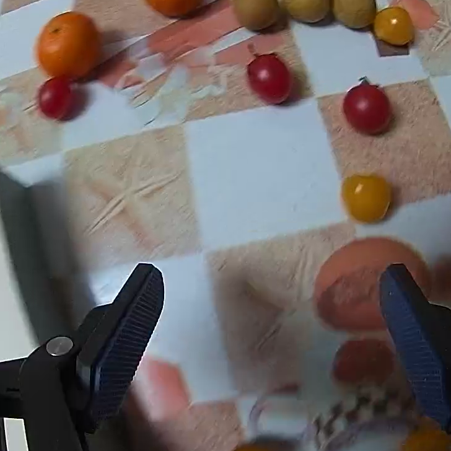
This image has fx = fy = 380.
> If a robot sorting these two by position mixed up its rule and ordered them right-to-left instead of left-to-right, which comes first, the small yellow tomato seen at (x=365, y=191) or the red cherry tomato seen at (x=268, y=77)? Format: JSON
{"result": "the small yellow tomato"}
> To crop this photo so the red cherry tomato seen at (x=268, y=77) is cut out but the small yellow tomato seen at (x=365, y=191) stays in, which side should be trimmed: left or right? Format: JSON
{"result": "left"}
